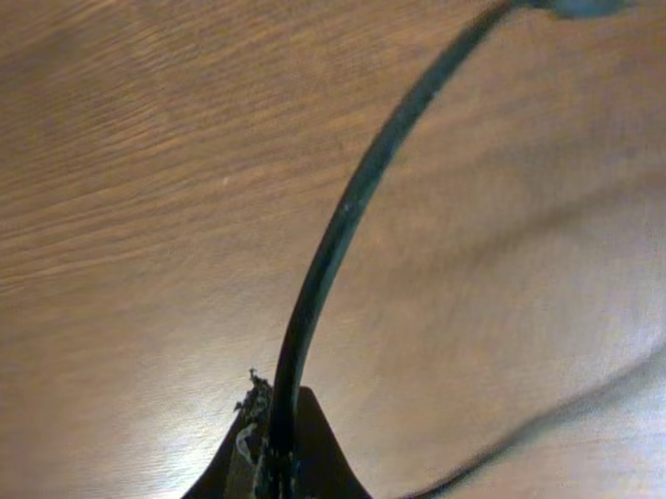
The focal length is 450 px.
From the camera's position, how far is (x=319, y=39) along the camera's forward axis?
0.171 meters

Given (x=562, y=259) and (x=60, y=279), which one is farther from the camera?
(x=60, y=279)

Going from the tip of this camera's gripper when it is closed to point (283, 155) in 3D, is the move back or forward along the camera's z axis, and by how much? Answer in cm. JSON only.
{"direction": "forward", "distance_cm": 9.1}

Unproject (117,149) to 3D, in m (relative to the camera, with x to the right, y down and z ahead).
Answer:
(-0.097, -0.045, 0.194)

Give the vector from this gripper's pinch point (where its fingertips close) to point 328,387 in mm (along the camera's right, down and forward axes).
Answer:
(7, 32, 122)

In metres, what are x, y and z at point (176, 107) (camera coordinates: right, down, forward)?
(-0.066, -0.060, 0.185)

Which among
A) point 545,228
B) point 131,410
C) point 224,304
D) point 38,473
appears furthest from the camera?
point 38,473

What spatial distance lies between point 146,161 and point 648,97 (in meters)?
0.194

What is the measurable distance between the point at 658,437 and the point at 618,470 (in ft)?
0.075

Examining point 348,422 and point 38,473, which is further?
point 38,473

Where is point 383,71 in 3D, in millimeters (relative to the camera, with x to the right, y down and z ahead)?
(19, -67, 171)

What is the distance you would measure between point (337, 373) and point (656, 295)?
13.2 centimetres

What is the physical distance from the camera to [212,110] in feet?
0.602

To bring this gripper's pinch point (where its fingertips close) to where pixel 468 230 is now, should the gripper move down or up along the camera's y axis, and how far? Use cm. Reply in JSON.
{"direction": "up", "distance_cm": 4.1}

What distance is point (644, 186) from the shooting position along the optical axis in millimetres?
173

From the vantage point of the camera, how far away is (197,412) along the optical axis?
23.3cm

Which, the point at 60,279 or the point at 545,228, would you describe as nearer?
the point at 545,228

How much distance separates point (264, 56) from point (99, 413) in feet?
0.695

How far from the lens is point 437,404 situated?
0.696 ft

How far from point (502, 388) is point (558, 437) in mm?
34

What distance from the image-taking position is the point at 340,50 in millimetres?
171

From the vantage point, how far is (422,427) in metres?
0.217

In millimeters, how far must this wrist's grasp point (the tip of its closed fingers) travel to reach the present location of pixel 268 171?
117

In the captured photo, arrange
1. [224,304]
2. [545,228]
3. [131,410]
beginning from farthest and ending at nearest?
1. [131,410]
2. [224,304]
3. [545,228]

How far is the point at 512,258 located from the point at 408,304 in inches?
1.79

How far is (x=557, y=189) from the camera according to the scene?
0.177m

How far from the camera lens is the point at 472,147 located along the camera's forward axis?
17.6 cm
